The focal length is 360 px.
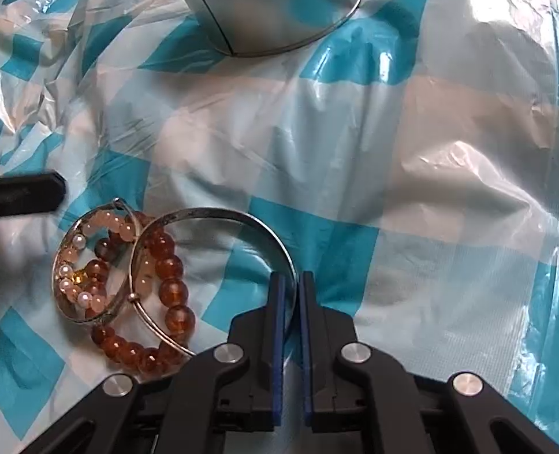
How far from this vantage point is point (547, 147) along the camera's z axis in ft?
0.300

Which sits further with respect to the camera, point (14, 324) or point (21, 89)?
point (21, 89)

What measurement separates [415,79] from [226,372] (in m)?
0.110

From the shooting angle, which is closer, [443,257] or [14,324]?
[443,257]

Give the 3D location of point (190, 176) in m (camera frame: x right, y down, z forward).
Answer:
(-0.038, -0.021, 0.147)

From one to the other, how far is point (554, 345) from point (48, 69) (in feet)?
1.565

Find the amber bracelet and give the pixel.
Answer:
[170, 302]

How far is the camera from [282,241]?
4.95 inches

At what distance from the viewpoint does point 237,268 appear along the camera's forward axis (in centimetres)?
13.0

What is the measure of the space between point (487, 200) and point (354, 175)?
0.045m

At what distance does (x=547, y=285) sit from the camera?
82 millimetres

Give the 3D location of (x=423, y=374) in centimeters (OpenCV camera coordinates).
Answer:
(3.7, 3.9, 8.3)

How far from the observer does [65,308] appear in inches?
5.68

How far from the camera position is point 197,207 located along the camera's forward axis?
14.2cm

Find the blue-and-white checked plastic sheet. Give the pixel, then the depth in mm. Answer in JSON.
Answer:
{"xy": [464, 187], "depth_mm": 98}

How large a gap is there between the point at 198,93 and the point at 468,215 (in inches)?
5.31

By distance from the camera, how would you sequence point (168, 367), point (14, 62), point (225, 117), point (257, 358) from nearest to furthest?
1. point (257, 358)
2. point (168, 367)
3. point (225, 117)
4. point (14, 62)

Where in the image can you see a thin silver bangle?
(232, 218)

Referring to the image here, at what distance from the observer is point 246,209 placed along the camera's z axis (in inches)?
5.30

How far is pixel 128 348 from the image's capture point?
132 millimetres
